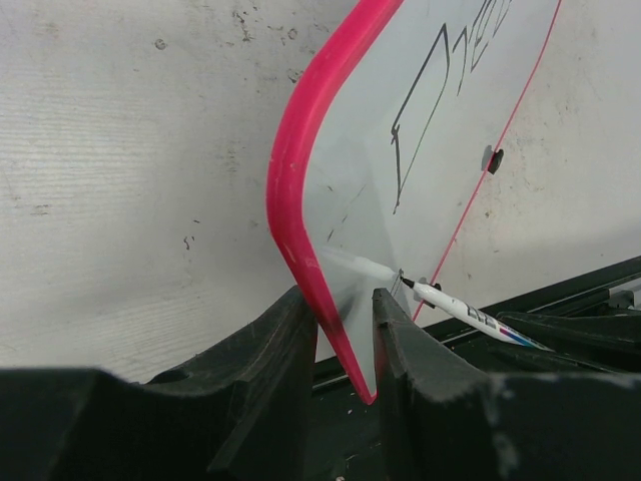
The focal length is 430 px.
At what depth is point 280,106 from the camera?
1.089 feet

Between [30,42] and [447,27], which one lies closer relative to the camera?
[447,27]

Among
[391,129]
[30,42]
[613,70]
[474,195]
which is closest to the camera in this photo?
[391,129]

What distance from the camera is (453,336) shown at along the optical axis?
1.398ft

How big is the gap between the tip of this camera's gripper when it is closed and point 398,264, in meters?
0.06

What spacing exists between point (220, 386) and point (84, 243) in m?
0.24

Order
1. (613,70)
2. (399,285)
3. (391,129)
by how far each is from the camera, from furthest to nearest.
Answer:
(613,70) → (399,285) → (391,129)

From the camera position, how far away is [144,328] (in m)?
0.29

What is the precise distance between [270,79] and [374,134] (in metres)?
0.24

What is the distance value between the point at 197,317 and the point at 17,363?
0.10 m

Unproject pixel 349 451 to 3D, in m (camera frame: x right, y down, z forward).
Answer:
(0.024, 0.178, 0.361)

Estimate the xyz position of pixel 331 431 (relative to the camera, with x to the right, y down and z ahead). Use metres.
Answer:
(0.009, 0.157, 0.354)

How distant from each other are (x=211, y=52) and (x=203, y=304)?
173 millimetres

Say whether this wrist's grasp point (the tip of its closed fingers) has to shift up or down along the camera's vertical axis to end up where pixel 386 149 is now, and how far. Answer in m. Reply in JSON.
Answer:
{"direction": "up", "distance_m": 0.044}

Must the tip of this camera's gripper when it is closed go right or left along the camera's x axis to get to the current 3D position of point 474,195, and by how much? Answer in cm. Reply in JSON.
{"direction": "right", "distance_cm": 14.7}

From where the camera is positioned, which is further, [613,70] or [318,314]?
[613,70]

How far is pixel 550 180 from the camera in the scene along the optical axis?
50.4 centimetres

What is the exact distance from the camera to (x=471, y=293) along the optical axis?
1.432ft

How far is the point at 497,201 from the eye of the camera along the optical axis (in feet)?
1.49

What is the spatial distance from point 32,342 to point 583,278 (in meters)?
0.59

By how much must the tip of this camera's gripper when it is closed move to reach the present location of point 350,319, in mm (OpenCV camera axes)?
(2, 7, -8)

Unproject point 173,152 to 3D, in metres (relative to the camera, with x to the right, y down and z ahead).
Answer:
(-0.096, -0.058, 0.295)

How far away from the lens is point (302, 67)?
34.0 cm

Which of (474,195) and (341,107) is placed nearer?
(341,107)

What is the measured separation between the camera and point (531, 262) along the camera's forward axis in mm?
488

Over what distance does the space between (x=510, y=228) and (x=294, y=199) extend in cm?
44.2

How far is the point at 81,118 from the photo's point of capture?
0.27 metres
